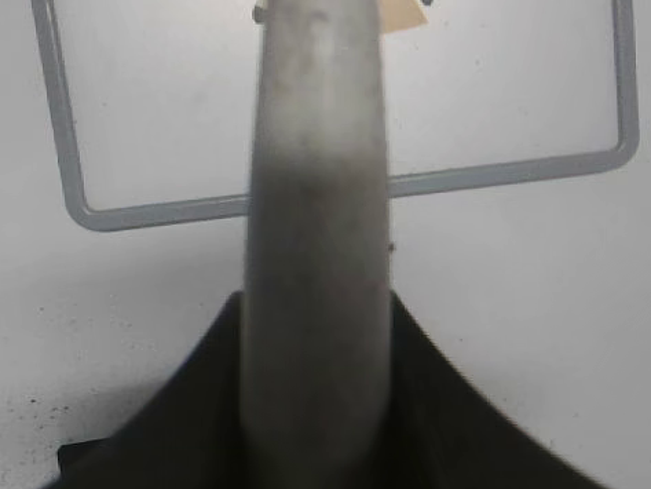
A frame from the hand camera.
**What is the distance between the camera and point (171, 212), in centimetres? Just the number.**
26.2

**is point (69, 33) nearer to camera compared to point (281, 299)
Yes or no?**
No

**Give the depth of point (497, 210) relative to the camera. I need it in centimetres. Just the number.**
27.4

